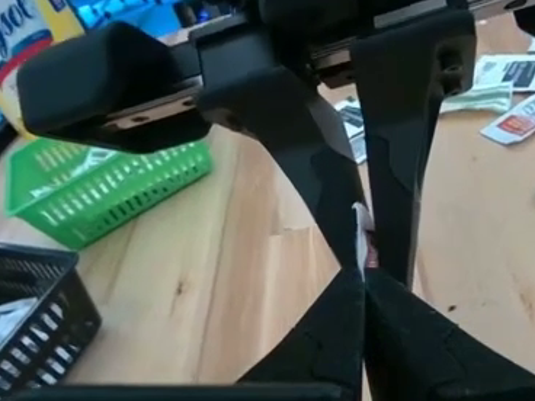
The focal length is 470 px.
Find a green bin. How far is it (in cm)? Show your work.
Position in the image: (82, 186)
Opposite edges: (6, 194), (170, 195)
Apparent size = √((170 − 6)² + (195 − 194)²) = 164 px
True size ≈ 11.8 cm
Distance from the camera = focal length × true size / apparent size = 470 × 11.8 / 164 = 33.8 cm
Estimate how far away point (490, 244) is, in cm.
24.7
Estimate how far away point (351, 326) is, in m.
0.08
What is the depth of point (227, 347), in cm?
25.1
